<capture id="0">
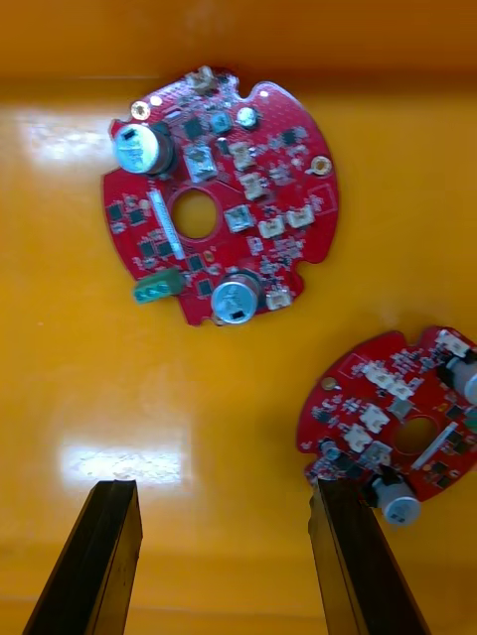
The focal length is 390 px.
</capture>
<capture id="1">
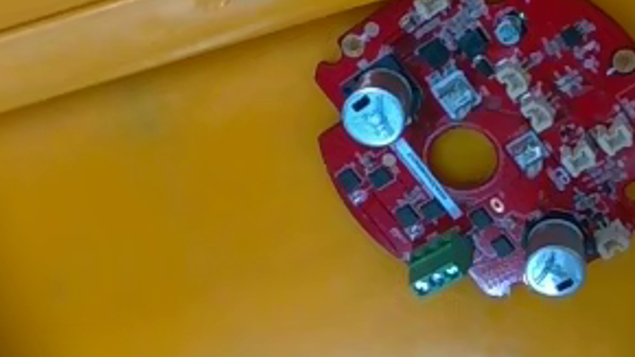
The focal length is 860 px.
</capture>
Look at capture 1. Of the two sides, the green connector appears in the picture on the right.
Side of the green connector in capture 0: left.
